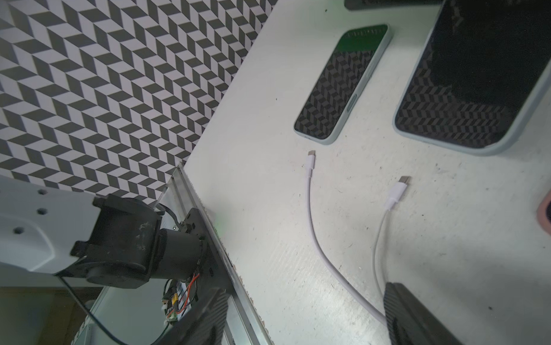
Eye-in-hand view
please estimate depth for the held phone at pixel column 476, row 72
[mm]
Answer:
approx. 146 mm
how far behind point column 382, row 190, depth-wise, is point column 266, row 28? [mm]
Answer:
approx. 311 mm
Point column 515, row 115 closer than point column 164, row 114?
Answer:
yes
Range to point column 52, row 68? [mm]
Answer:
approx. 374 mm
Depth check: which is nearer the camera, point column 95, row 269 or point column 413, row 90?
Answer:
point column 413, row 90
